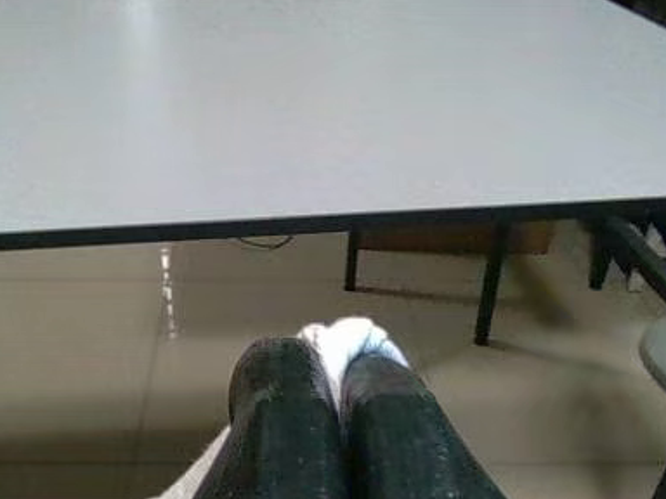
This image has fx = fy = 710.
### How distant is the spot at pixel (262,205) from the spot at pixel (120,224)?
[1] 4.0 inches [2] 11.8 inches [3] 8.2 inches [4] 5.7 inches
1

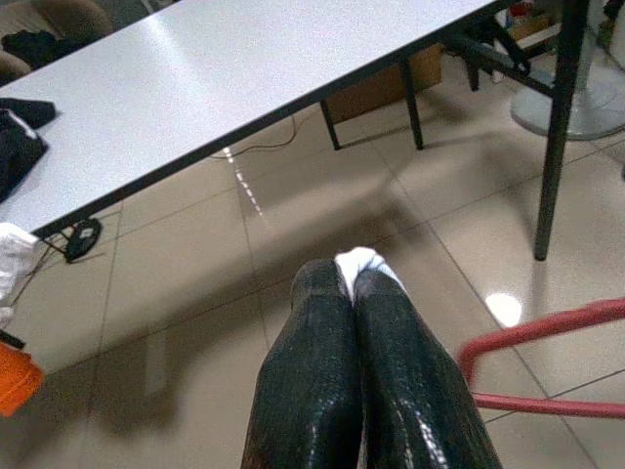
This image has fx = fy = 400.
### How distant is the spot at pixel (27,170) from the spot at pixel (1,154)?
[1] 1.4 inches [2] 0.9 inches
1

